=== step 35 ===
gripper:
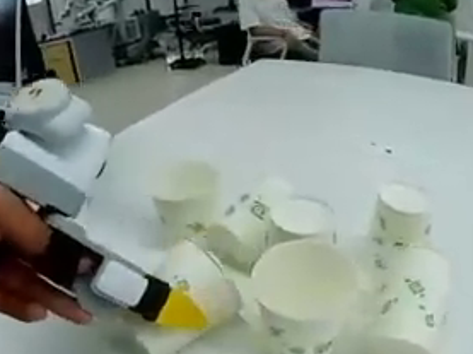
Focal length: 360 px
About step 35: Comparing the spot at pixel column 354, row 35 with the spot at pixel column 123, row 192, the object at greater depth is the spot at pixel column 354, row 35.
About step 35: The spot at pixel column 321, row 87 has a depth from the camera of 89.0 centimetres.
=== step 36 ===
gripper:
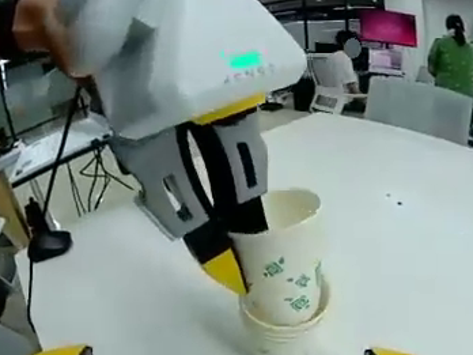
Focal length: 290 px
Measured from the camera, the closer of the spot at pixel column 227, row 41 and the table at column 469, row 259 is the spot at pixel column 227, row 41.
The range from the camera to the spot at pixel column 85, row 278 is 37.7 centimetres.
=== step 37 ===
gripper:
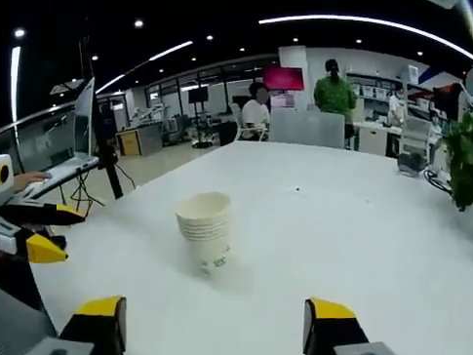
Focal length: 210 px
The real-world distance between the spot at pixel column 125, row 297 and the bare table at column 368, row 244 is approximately 43.3 centimetres.
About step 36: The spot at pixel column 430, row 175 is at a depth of 59.7 centimetres.
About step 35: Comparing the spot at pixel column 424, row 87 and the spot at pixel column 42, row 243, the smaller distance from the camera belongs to the spot at pixel column 42, row 243.
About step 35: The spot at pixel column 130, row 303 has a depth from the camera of 19.9 centimetres.
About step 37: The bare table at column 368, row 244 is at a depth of 31.8 centimetres.
